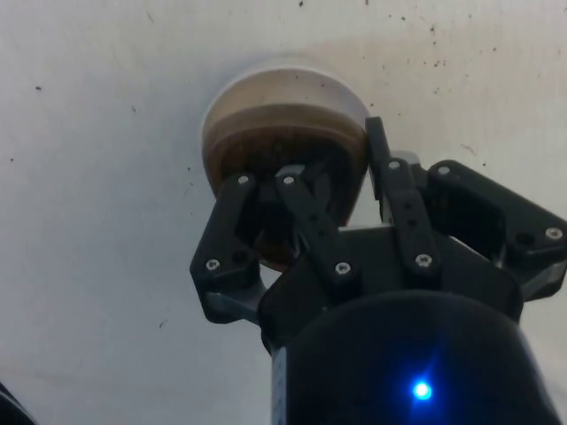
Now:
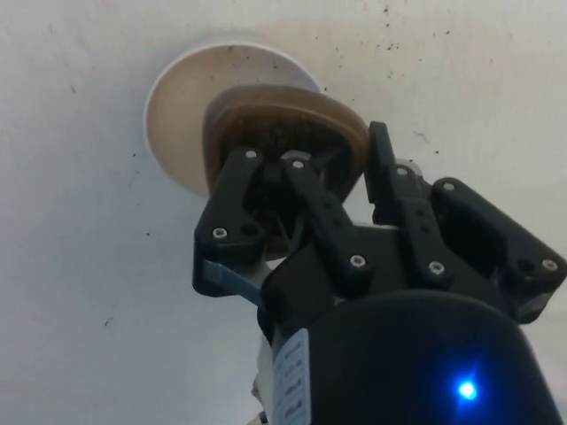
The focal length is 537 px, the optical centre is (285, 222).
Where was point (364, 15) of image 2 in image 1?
[410, 34]
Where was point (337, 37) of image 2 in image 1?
[384, 56]
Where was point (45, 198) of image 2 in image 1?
[107, 209]
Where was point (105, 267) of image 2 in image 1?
[161, 273]
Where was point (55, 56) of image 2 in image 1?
[118, 79]
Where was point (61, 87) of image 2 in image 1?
[123, 108]
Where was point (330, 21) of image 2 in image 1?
[376, 41]
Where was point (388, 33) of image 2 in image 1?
[435, 50]
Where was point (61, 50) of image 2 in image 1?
[123, 74]
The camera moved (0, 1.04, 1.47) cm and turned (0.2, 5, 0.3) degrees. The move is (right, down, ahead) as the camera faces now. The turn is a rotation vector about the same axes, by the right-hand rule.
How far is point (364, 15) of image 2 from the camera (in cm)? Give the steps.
Same point in image 1: (410, 34)
Lens distortion: small
Without the rotation = (410, 34) rotated by (-0.2, -5, -0.3) degrees = (360, 39)
Shift in y = 39 - 15 = 24 px
Pixels from centre = 39 - 222 = -183 px
Depth = (focal length * move down - pixels from centre * move ahead) / shift = (537 * 1.04 - (-183) * 1.47) / 24 = (558.48 - (-269.01)) / 24 = 827.49 / 24 = 34.5 cm
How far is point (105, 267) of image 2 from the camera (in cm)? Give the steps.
Same point in image 1: (161, 273)
Lens distortion: small
Without the rotation = (161, 273) rotated by (-0.2, -5, -0.3) degrees = (111, 277)
Shift in y = 277 - 267 = 10 px
Pixels from centre = 277 - 222 = 55 px
Depth = (focal length * move down - pixels from centre * move ahead) / shift = (537 * 1.04 - 55 * 1.47) / 10 = (558.48 - 80.85) / 10 = 477.63 / 10 = 47.8 cm
